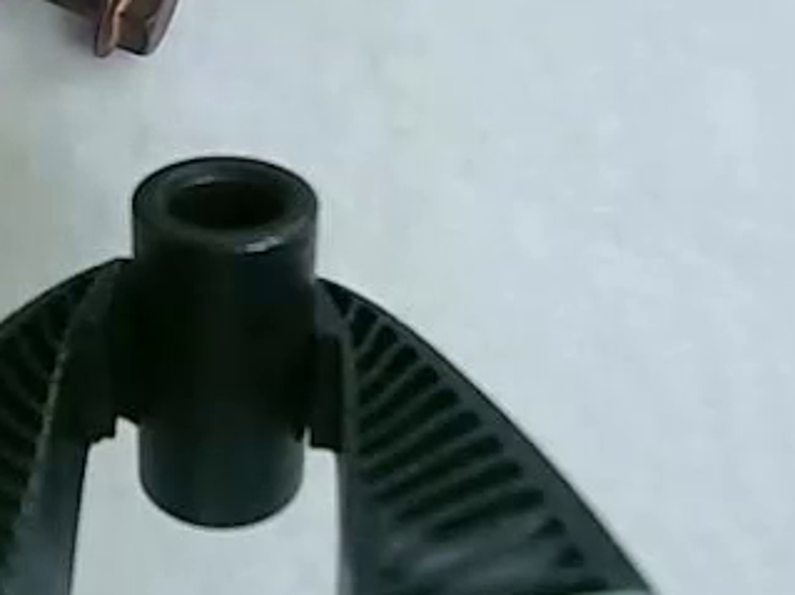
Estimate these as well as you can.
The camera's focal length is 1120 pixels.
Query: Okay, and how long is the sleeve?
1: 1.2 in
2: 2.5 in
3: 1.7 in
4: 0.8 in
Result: 3
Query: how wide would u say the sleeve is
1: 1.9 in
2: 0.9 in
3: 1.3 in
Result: 2
